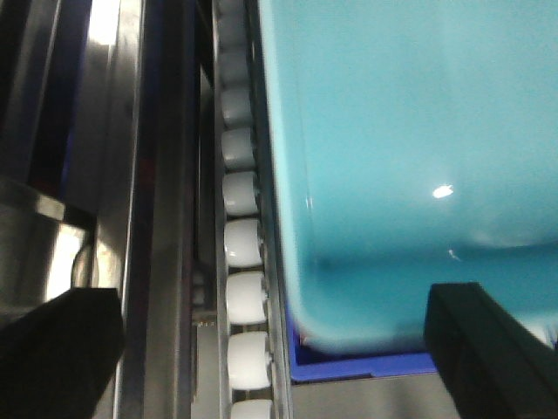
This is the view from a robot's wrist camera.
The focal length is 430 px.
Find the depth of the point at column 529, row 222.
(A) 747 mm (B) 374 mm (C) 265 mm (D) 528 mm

C

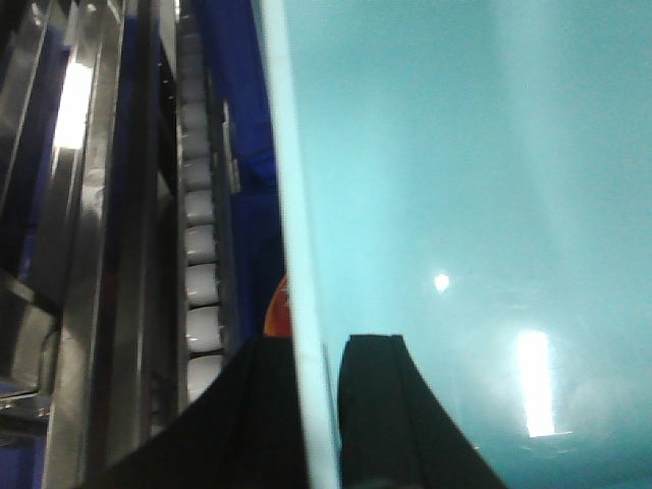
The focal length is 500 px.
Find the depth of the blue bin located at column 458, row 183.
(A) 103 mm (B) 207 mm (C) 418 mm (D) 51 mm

B

